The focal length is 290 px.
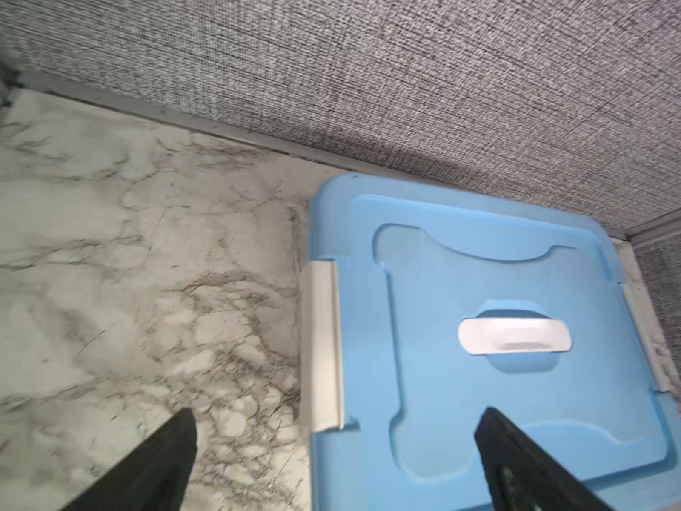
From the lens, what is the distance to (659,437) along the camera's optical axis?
0.240 meters

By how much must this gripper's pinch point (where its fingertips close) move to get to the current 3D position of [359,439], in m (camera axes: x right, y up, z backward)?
(0.013, -0.043, -0.065)

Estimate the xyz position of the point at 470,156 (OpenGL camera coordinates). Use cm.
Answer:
(22.6, 15.9, -50.5)

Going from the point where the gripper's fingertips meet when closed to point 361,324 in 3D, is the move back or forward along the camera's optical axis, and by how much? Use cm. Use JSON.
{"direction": "forward", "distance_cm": 9.2}

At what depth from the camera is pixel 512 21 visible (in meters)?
0.332

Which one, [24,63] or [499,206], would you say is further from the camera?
[24,63]

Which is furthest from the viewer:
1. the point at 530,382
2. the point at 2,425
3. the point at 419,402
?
the point at 2,425

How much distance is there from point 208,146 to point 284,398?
32.3cm

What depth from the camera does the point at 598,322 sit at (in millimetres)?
262

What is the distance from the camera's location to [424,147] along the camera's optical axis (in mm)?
486

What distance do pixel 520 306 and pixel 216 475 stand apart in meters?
0.317

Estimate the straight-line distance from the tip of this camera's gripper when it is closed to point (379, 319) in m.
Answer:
0.103

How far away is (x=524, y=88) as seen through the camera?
0.403 metres

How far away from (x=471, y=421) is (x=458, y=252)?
11.6cm

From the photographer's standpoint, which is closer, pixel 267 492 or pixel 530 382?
pixel 530 382

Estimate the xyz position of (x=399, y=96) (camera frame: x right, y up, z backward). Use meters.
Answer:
(0.083, 0.210, -0.410)

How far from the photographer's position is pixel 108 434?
25.6 centimetres

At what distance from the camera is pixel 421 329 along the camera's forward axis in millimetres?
201

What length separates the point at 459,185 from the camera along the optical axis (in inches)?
22.21

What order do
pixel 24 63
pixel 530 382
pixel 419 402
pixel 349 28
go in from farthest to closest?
pixel 24 63
pixel 349 28
pixel 530 382
pixel 419 402

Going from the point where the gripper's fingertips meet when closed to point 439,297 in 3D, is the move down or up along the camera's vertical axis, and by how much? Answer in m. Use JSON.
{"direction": "up", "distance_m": 0.023}

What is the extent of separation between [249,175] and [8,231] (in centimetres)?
25.4

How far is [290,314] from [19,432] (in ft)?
0.839

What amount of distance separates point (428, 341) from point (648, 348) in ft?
0.782

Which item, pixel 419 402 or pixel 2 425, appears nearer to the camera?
pixel 419 402

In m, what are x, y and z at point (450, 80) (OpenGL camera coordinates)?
(0.146, 0.219, -0.391)

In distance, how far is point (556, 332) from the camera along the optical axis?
0.782 ft
